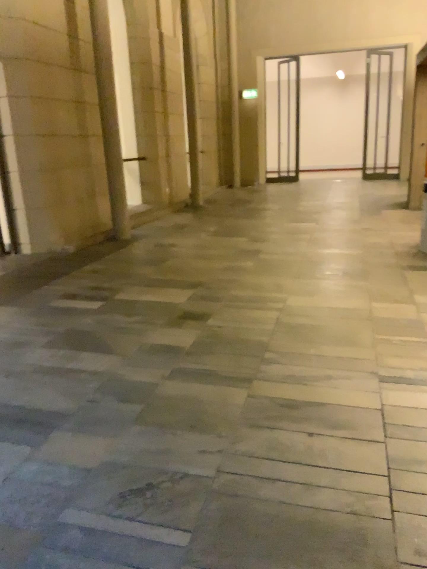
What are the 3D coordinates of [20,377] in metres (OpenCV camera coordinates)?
(-1.02, 0.53, 2.52)

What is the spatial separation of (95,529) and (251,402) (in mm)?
915

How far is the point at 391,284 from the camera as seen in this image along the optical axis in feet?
12.7

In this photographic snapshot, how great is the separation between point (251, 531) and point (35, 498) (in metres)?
0.76

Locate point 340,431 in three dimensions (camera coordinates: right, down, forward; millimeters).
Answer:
(526, 630, 1964)

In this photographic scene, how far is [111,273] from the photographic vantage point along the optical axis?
4.33 meters

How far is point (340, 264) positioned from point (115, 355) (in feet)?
8.19

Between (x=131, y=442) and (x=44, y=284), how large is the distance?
254 cm

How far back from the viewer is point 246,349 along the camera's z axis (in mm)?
2771

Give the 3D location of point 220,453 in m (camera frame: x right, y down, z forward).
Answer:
(0.03, 0.68, 1.85)

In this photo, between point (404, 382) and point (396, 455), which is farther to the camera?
point (404, 382)

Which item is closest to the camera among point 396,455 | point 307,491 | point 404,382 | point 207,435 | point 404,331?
point 307,491

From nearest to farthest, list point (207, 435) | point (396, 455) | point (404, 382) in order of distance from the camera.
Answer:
1. point (396, 455)
2. point (207, 435)
3. point (404, 382)

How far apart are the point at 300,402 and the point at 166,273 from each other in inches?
90.7

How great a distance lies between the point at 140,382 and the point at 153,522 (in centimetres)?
96

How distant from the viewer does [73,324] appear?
322 cm

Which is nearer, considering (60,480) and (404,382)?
(60,480)

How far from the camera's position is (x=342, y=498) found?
1.60 metres

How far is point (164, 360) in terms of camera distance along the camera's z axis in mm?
2676

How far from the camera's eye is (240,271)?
425cm

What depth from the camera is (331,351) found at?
2.71 m

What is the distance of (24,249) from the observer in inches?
195
